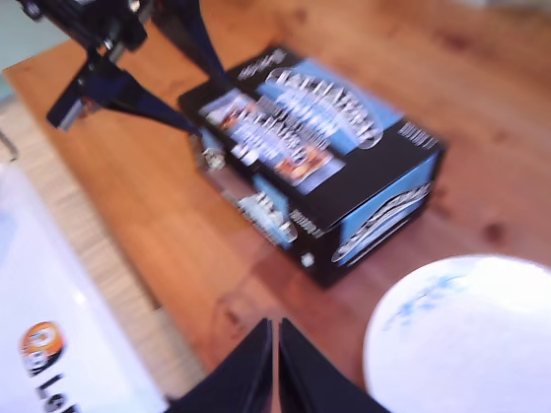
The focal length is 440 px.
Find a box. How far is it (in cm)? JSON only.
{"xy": [321, 163], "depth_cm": 38.7}
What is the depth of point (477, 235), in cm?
44.0
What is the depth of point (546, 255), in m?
0.420
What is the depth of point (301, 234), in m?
0.384
